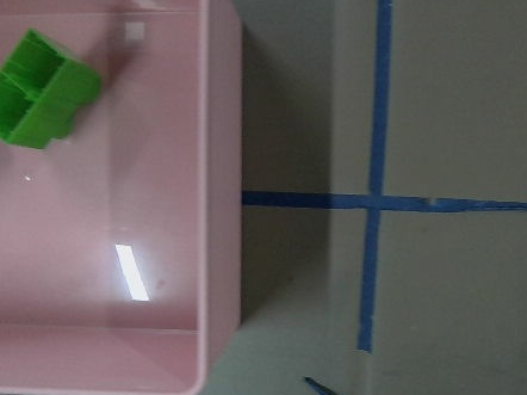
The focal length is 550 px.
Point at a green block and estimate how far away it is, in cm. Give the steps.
Location: (29, 103)
Opposite edges: (5, 140), (71, 53)
Span in pixels = sqrt((71 - 5)^2 + (140 - 53)^2) = 109 px
Real span ≈ 6.8 cm
Depth = focal length * real span / span in pixels = 550 * 6.8 / 109 = 34.3 cm
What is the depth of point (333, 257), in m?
0.384
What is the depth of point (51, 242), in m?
0.395
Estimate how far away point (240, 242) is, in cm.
38.5
